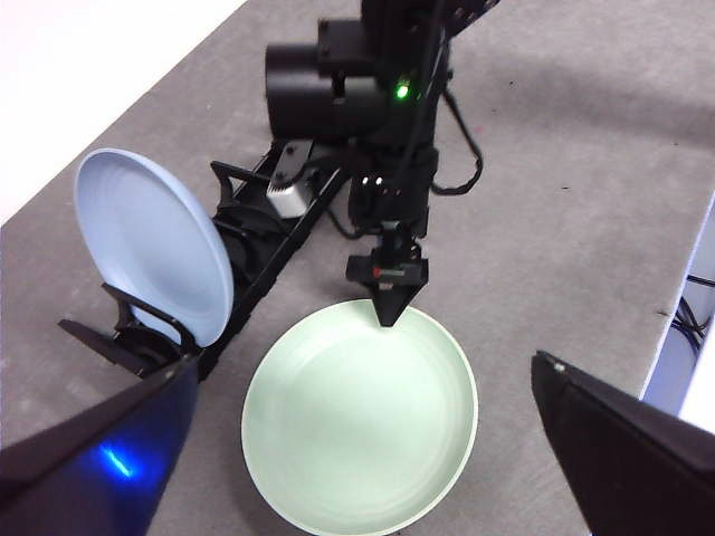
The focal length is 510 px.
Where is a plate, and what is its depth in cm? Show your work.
Location: (359, 423)
Endpoints: (242, 418), (476, 418)
Apparent size = 476 − 242 = 234 px
True size ≈ 20.1 cm
Distance from the camera = focal length × true size / apparent size = 510 × 20.1 / 234 = 43.8 cm
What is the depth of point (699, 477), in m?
0.077
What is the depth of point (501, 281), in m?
0.485
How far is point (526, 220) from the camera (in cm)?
51.7
